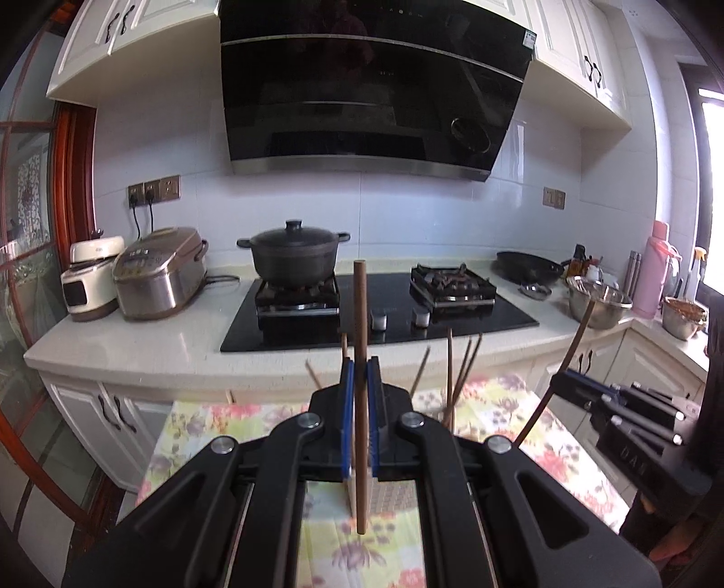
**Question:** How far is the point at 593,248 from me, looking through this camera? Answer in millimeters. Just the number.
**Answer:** 1142

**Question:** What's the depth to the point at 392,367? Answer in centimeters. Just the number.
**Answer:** 51.3

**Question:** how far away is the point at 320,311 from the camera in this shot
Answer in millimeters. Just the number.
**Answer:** 689

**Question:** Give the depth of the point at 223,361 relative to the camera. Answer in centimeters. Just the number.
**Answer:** 49.9

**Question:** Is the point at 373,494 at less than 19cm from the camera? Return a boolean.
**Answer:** False

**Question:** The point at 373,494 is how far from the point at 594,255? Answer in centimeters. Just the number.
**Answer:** 163.0

